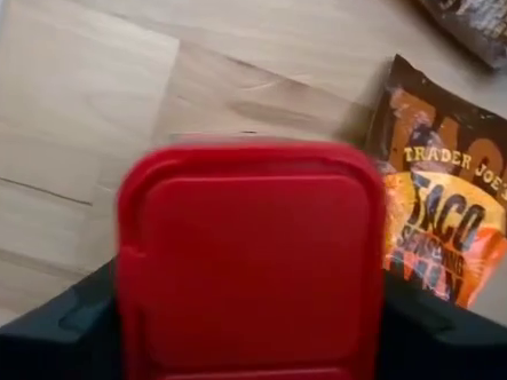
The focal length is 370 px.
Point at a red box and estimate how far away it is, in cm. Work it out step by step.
Location: (248, 260)
Edge pixels: (117, 267), (381, 267)
Apparent size = 381 - 117 = 264 px
True size ≈ 4.9 cm
Depth = focal length × true size / apparent size = 370 × 4.9 / 264 = 6.9 cm
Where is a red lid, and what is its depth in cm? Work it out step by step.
Location: (248, 215)
Edge pixels: (117, 267), (381, 267)
Apparent size = 381 - 117 = 264 px
True size ≈ 4.9 cm
Depth = focal length × true size / apparent size = 370 × 4.9 / 264 = 6.9 cm
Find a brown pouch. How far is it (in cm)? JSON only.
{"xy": [500, 21], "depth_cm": 13.7}
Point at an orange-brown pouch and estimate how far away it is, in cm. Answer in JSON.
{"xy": [454, 215], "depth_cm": 13.9}
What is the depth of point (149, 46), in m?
0.138
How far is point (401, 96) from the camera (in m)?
0.139
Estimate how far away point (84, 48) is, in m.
0.137
